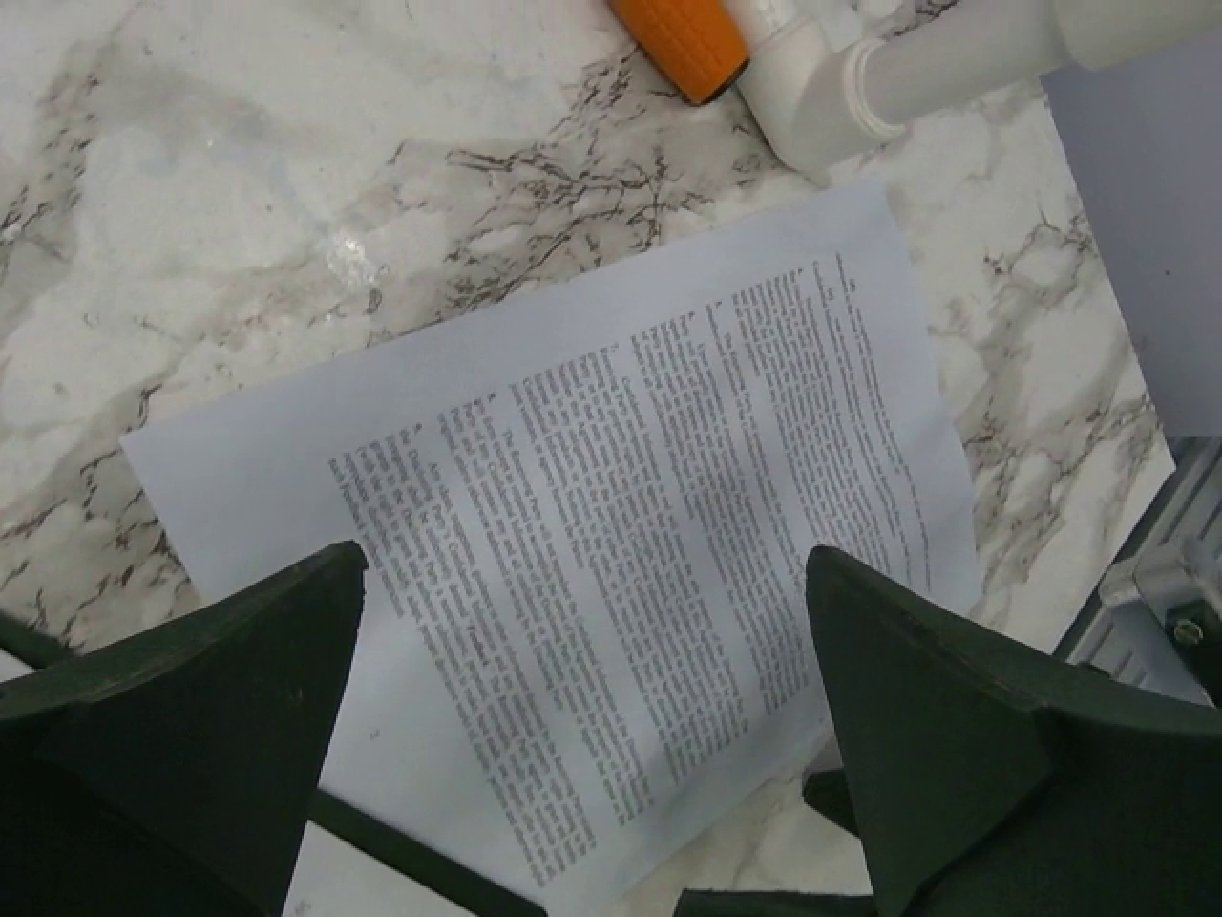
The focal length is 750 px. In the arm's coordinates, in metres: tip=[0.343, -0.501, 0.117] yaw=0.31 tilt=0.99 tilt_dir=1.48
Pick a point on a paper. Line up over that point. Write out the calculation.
Paper: at (587, 476)
Spot straight below the gripper: (440, 529)
Gap right in the image ≈ 0.050 m
Gap up in the image ≈ 0.016 m
Image right, in the arm's axes = (cos(yaw), sin(yaw)) = (cos(0.31), sin(0.31)) = (0.952, 0.305)
Image up, in the arm's axes = (-sin(yaw), cos(yaw)) = (-0.305, 0.952)
Move = gap right × image right + gap up × image up = 0.050 × (0.952, 0.305) + 0.016 × (-0.305, 0.952) = (0.043, 0.030) m
Target = tip + move = (0.343, -0.501) + (0.043, 0.030) = (0.386, -0.471) m
Distance to move = √(0.043² + 0.030²) = 0.052 m
Lined up already (within 0.02 m)? 0.052 ≥ 0.02, so no
